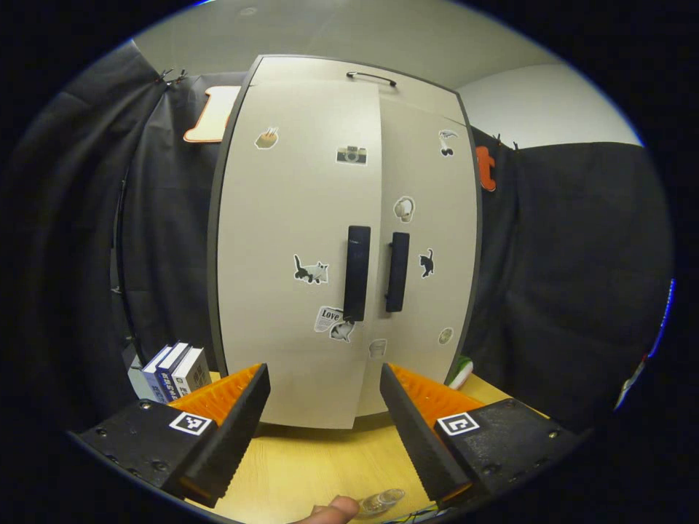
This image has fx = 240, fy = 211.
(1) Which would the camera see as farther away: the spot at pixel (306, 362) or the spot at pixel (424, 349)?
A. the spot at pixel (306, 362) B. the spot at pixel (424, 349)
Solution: B. the spot at pixel (424, 349)
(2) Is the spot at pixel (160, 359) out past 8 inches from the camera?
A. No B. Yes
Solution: B. Yes
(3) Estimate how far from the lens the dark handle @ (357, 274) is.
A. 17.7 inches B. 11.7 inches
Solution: B. 11.7 inches
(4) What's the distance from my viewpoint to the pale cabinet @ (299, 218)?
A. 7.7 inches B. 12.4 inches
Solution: B. 12.4 inches
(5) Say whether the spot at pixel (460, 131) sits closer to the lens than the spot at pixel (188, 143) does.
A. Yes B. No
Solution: A. Yes
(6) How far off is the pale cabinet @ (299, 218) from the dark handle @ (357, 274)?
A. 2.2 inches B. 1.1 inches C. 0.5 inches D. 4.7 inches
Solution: D. 4.7 inches
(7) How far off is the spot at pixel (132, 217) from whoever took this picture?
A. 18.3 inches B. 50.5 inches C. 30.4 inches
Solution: A. 18.3 inches
